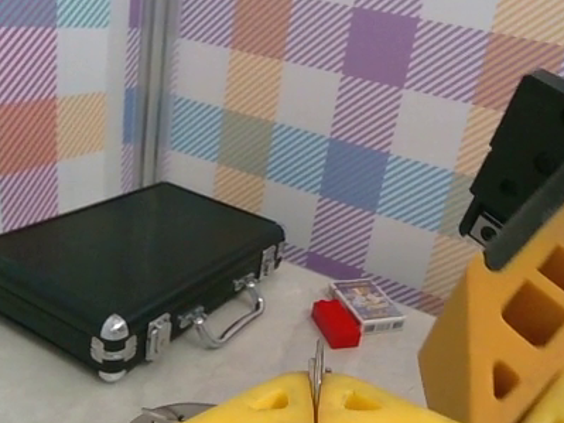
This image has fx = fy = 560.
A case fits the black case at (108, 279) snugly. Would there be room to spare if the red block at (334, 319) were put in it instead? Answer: Yes
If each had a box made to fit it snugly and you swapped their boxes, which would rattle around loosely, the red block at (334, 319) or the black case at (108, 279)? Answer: The red block
